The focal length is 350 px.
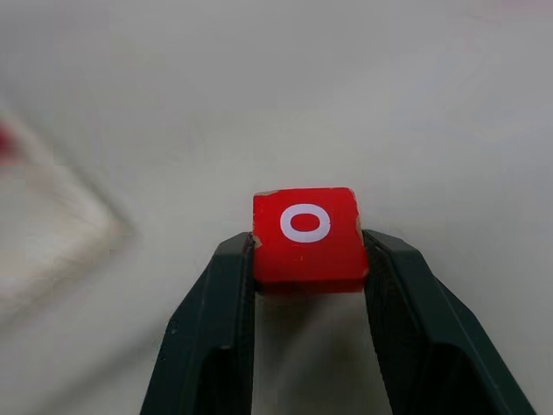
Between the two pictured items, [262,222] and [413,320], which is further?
[262,222]

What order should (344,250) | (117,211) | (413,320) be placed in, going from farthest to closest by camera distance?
1. (117,211)
2. (344,250)
3. (413,320)

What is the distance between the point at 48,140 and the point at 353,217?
0.130 metres

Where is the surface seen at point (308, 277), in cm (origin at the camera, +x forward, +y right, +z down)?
(8.4, 0.8, 1.7)

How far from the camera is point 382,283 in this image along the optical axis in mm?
76

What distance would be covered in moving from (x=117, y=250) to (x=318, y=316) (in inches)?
2.69

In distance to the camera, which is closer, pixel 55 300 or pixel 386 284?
pixel 386 284

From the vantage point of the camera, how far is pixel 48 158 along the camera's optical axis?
136mm

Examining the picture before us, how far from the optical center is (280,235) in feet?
0.303

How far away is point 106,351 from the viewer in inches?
3.72

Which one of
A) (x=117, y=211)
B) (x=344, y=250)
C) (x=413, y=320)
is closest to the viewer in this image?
(x=413, y=320)

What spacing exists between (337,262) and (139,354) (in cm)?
6.0

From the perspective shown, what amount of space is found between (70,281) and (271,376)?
0.227ft

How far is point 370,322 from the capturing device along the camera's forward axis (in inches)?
3.37

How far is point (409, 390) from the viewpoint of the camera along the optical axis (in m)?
0.065

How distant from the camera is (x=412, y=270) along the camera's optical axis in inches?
2.77

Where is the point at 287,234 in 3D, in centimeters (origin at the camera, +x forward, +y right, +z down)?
(9.3, 0.3, 0.7)

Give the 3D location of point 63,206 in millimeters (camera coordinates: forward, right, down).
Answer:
(123, -77, -1)

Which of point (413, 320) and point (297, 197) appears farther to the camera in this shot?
point (297, 197)

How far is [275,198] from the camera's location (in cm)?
10.1

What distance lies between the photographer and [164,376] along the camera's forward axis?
0.056 metres

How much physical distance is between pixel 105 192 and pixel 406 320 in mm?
111

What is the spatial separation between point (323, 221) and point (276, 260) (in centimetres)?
1.8
